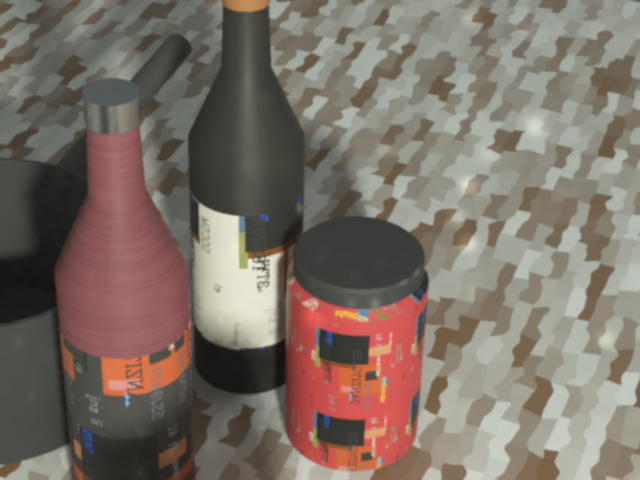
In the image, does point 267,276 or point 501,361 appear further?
point 501,361

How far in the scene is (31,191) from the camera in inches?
44.12

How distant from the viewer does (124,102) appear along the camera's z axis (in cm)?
81.2

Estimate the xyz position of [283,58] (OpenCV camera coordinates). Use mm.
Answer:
(-35, -173, 1480)

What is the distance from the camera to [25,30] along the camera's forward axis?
4.966ft

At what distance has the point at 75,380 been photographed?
90.1 cm

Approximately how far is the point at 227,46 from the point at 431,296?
1.017 feet

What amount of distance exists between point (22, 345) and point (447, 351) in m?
0.320

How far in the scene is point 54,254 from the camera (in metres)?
1.146

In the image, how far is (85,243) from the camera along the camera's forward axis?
854 mm

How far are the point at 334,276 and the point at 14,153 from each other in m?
0.481

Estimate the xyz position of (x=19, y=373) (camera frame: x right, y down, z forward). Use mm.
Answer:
(-189, 84, 979)

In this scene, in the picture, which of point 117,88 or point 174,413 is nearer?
point 117,88

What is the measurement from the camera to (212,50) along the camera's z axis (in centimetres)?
148.9

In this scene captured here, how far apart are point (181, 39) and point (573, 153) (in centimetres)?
36.9

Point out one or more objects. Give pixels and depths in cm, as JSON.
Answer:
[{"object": "bottle", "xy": [124, 311], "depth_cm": 85.8}]

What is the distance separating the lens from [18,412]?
99.7 centimetres

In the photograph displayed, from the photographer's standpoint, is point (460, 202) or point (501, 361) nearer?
point (501, 361)
